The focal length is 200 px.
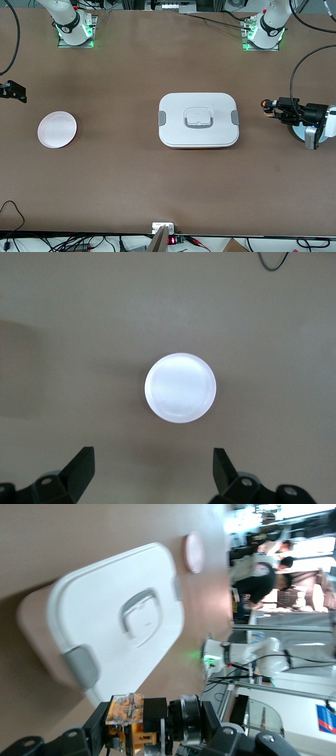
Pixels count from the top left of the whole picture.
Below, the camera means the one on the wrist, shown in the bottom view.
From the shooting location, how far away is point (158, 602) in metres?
0.44

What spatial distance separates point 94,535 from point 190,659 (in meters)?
0.70

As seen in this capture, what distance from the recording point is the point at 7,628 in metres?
0.33

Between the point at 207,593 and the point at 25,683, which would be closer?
the point at 25,683

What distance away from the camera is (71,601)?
0.855 feet

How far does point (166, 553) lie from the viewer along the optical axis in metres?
0.45

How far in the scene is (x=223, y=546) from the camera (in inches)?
58.50

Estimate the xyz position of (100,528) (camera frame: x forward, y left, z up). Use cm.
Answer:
(49.1, 16.7, 25.4)

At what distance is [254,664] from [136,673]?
34.71 inches

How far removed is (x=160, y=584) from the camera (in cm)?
43.6

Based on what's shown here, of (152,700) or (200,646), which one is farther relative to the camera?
(200,646)

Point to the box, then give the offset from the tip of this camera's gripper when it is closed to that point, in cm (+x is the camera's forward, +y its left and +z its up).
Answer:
[115, 630], offset (16.8, 7.8, 6.6)

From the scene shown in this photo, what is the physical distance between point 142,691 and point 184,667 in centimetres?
33.9

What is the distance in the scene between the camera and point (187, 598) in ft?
3.17

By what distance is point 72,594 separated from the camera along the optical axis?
0.859 feet

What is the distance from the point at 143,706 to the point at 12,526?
0.39 meters

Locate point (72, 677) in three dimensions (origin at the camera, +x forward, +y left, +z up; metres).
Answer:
(0.278, 0.134, -0.062)

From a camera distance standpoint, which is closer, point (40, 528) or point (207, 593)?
point (40, 528)
